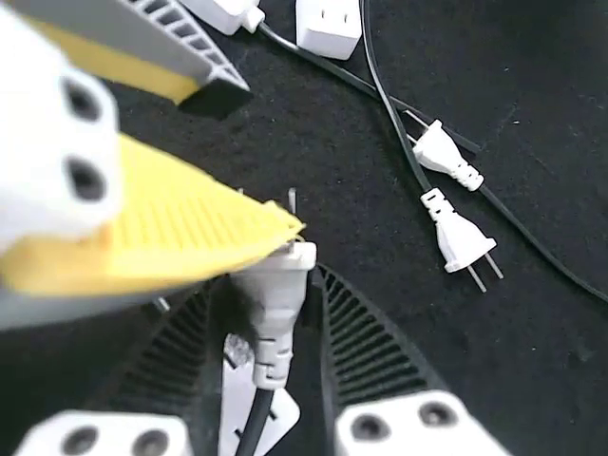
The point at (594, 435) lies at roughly 0.198 m from the camera.
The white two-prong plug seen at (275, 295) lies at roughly 0.109 m from the camera.
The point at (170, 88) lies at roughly 0.102 m from the camera.
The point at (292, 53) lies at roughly 0.221 m from the camera.
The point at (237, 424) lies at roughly 0.143 m from the camera.
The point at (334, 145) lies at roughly 0.210 m from the camera.
